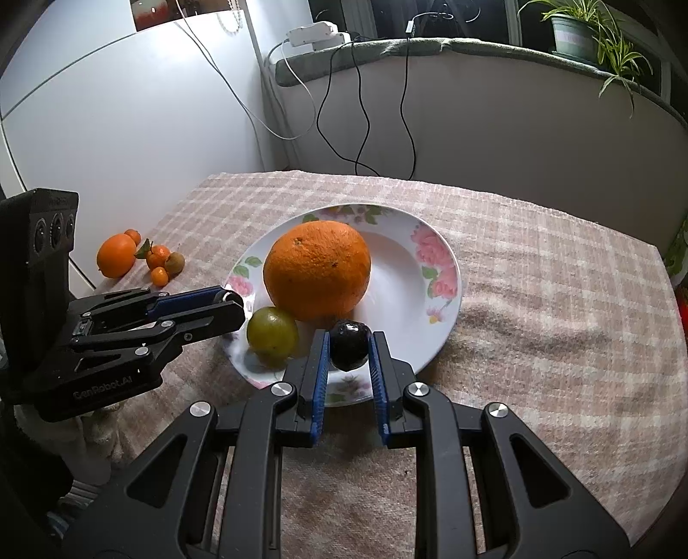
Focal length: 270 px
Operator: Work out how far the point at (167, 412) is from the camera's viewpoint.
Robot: 157 mm.
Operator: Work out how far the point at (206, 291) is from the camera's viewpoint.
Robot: 165 mm.
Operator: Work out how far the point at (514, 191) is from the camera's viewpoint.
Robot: 497 mm.
